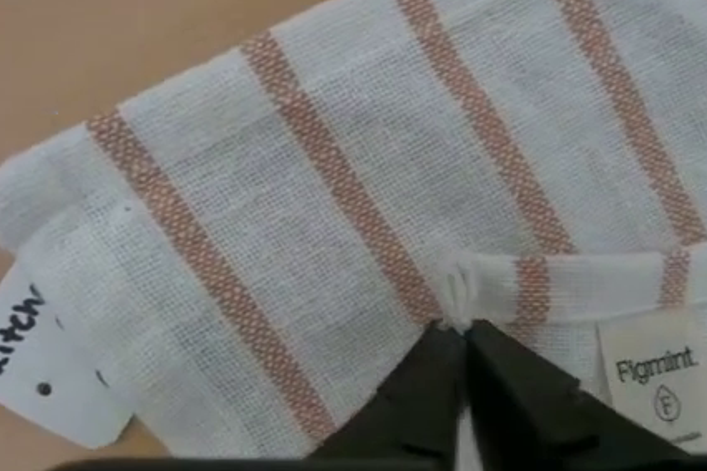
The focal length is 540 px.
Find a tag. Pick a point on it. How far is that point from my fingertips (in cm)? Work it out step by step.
Where the fingertips would meet: pixel (457, 353), depth ~ 11.0 cm
Tag: pixel (22, 364), depth ~ 10.8 cm
Forward = object depth - fingertip depth = 10.8 - 11.0 = -0.2 cm
Right of the fingertips ~ -8.8 cm
Down from the fingertips ~ 0.2 cm
Straight-line distance = sqrt(forward**2 + right**2 + down**2) = sqrt((-0.2)**2 + (-8.8)**2 + 0.2**2) = 8.8 cm
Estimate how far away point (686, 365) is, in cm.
12.4
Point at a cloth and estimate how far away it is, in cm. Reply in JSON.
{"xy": [548, 143], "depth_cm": 11.9}
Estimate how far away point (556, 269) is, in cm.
11.8
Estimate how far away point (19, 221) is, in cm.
10.5
